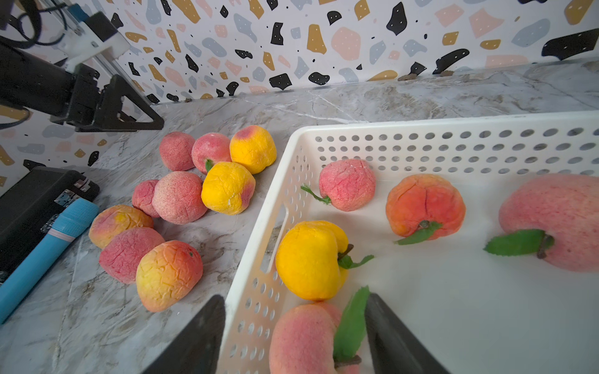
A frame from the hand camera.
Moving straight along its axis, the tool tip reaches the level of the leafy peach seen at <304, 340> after 2.3 centimetres.
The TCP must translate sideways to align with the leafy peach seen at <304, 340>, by 0.6 centimetres to the right.
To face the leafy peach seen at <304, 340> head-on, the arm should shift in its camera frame down.
